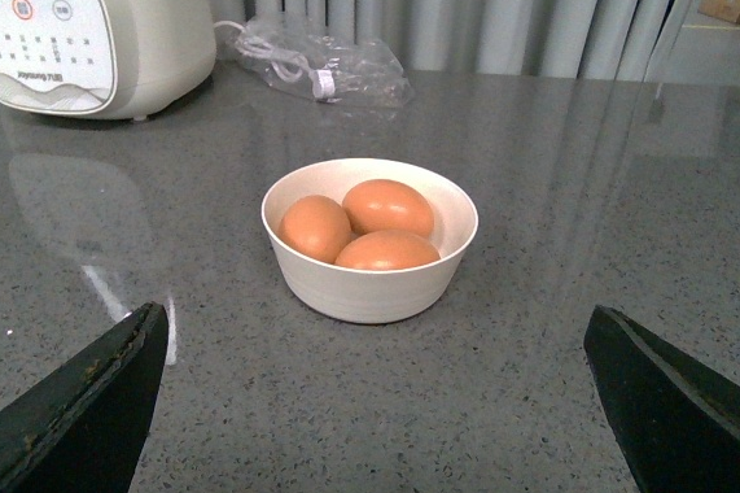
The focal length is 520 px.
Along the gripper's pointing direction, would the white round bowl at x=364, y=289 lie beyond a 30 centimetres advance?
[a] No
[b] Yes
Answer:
a
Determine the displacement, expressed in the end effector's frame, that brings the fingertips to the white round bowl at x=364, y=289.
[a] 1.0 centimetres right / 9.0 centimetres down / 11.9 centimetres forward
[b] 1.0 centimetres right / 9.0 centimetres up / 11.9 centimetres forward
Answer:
a
